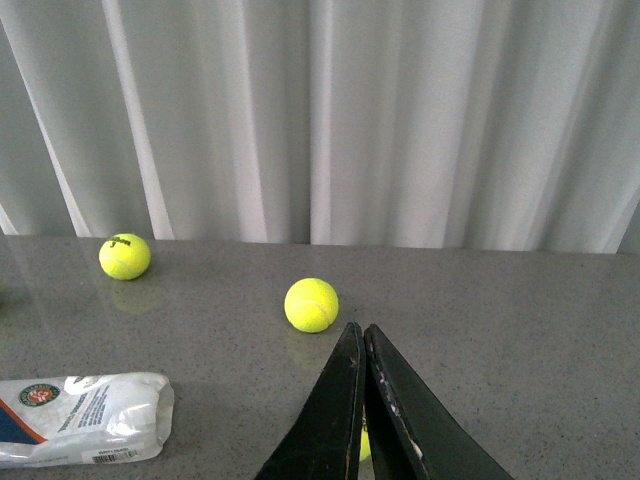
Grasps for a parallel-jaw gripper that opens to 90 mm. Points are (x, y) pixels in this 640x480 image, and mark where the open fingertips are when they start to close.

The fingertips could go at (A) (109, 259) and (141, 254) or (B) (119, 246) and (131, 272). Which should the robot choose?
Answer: B

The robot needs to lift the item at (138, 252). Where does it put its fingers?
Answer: [[95, 261], [154, 252]]

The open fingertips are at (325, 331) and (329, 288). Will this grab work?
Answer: Yes

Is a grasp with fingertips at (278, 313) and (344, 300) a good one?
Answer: Yes

